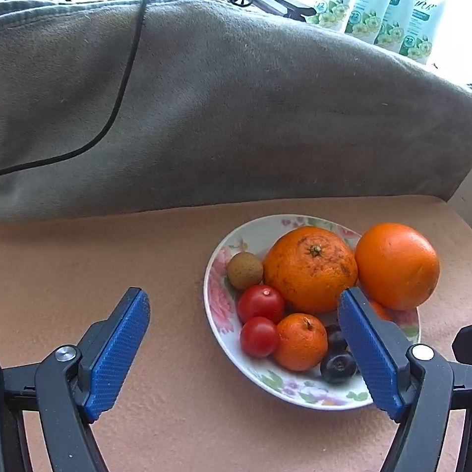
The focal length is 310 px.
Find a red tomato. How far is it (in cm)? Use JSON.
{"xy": [259, 300], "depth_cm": 19.5}
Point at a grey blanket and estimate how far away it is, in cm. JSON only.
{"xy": [240, 105], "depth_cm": 21.9}
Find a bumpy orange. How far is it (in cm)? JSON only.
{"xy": [309, 265], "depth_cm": 20.3}
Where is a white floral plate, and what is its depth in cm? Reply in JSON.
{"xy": [306, 389], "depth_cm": 16.4}
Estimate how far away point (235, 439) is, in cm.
15.1
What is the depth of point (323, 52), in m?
0.219
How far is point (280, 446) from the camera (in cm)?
15.0
